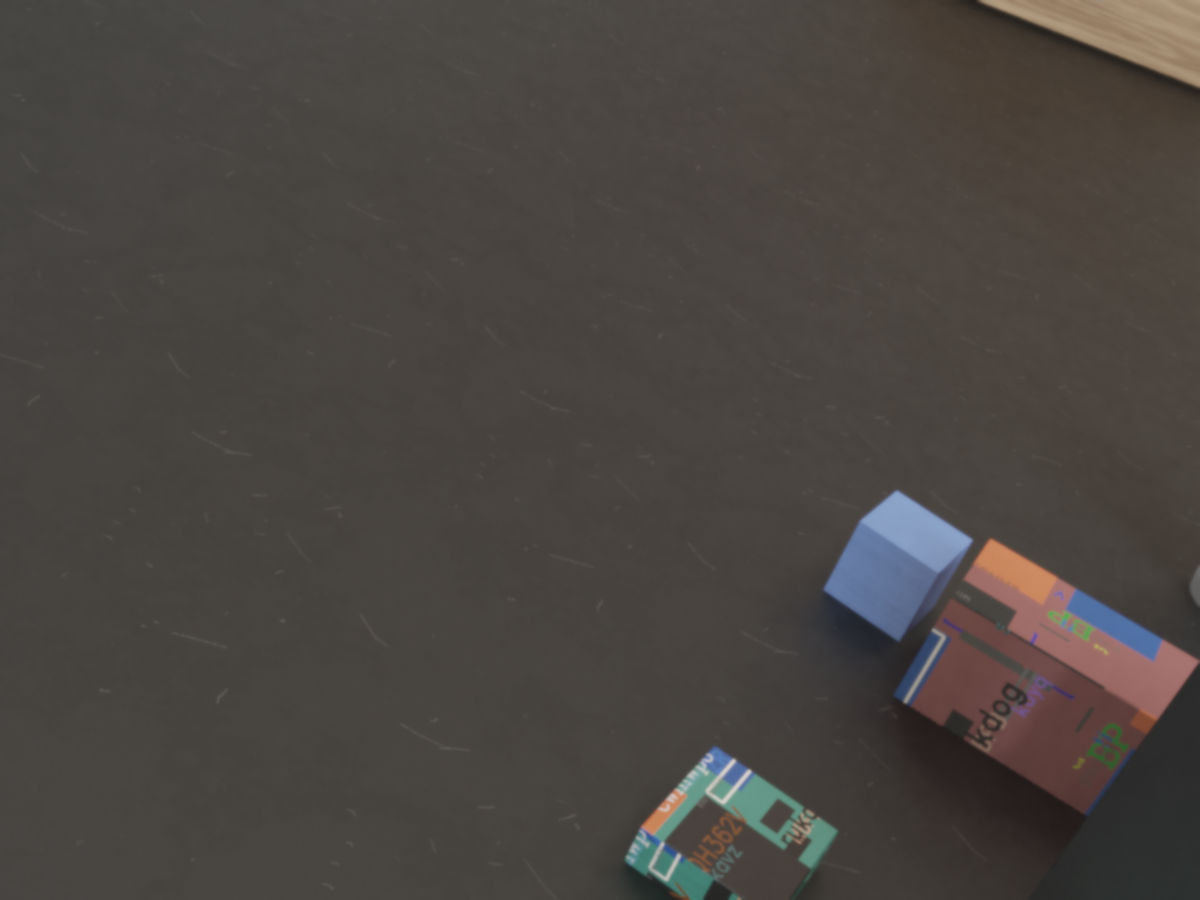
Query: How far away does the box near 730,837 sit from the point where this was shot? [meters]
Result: approximately 0.719 m
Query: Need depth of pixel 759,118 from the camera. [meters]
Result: approximately 1.526 m
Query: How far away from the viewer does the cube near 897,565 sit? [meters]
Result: approximately 0.908 m
